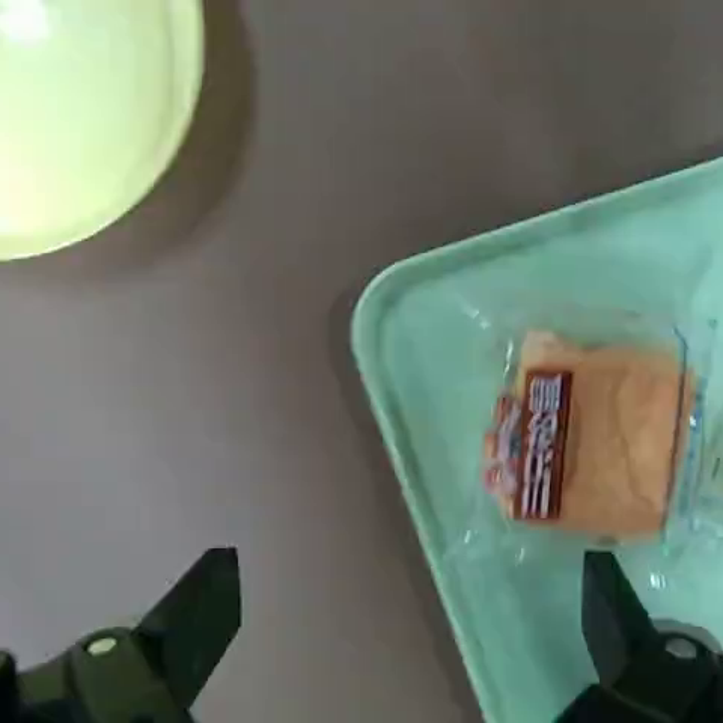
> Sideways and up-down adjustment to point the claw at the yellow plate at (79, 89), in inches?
Left: 5.9 inches / up: 6.2 inches
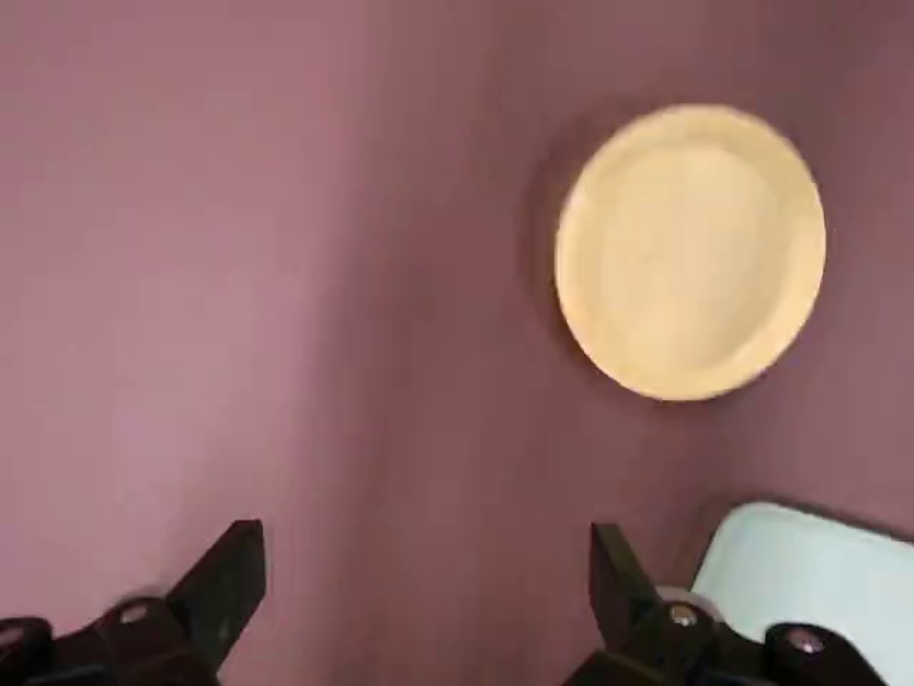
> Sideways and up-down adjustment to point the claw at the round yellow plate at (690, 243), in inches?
Right: 6.3 inches / up: 3.7 inches
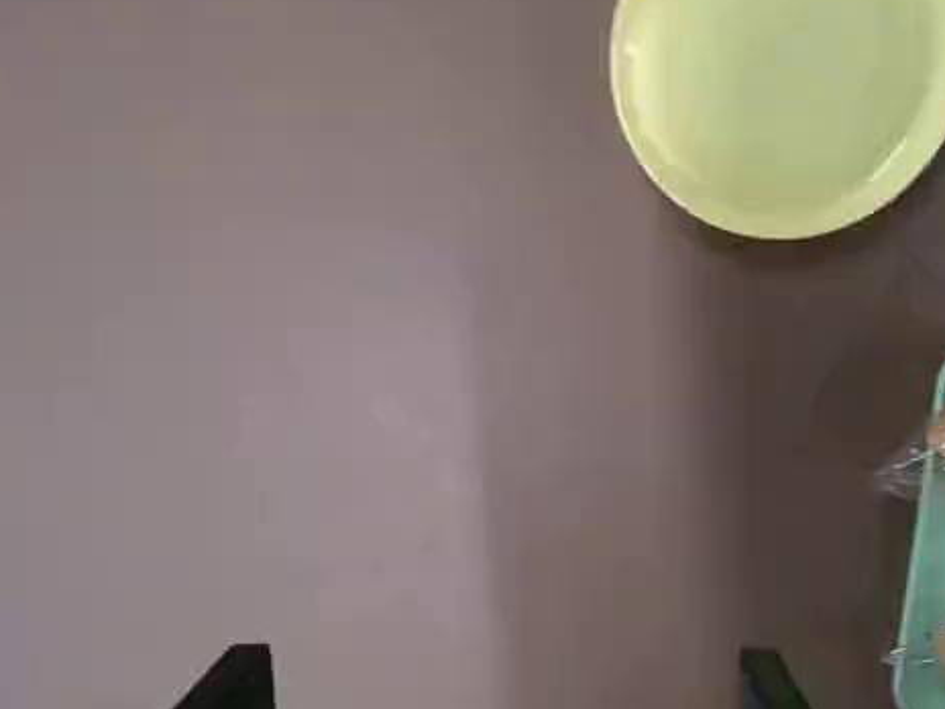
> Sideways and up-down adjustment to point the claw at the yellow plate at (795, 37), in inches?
Right: 5.2 inches / up: 8.3 inches
